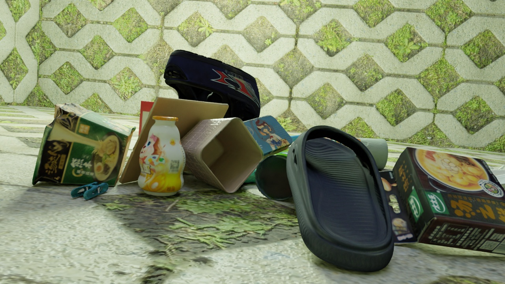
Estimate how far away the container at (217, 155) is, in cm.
58.6
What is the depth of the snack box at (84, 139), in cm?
54.2
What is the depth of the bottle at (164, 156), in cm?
50.4
